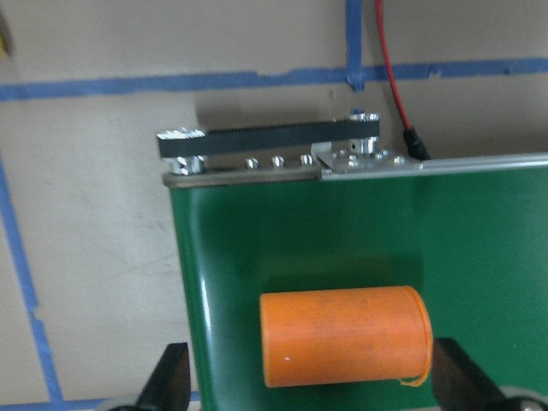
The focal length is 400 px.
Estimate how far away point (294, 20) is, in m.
0.25
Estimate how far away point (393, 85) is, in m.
0.26
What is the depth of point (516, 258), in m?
0.23
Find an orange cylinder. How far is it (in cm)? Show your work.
Position in the image: (354, 334)
Opposite edges: (262, 338), (432, 336)
Apparent span = √((432 - 262)² + (338 - 336)²) = 170 px
Real span ≈ 8.3 cm
Depth = focal length · real span / apparent span = 400 · 8.3 / 170 = 19.5 cm
